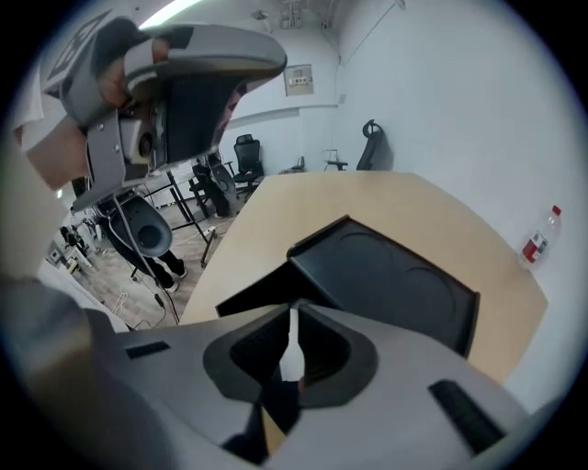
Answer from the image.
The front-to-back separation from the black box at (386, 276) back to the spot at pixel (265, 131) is 2.1 m.
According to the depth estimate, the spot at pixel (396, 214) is 0.4 m from the camera.
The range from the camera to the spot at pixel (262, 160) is 2.6 m.
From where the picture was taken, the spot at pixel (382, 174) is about 0.7 m away.
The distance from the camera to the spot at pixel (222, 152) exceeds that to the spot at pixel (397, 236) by 2.1 m.
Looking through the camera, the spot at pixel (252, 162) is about 2.4 m away.
